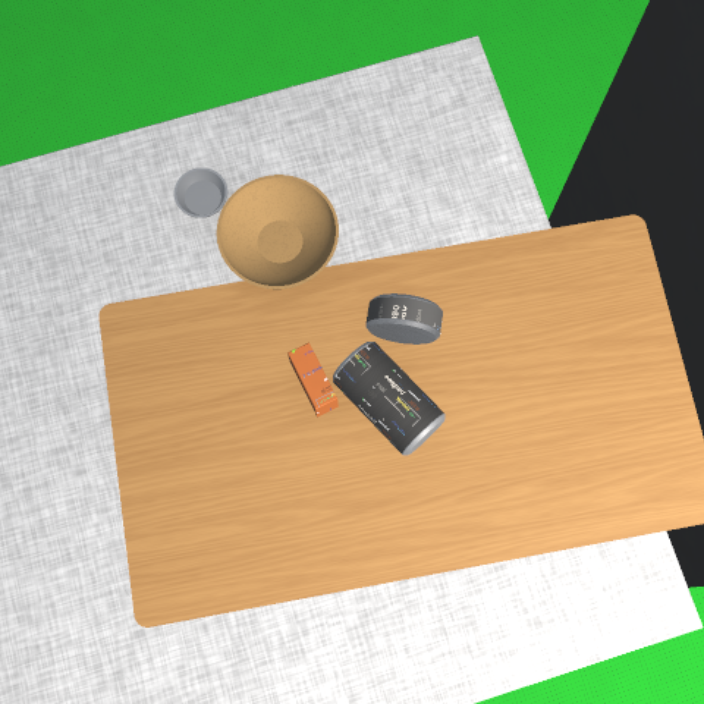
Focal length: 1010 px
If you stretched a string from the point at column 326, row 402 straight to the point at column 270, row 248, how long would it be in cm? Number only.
21.5
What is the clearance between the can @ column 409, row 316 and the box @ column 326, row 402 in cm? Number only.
6.6
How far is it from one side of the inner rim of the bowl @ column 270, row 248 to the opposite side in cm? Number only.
13.6
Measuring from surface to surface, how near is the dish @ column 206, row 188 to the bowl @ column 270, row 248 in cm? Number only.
1.7
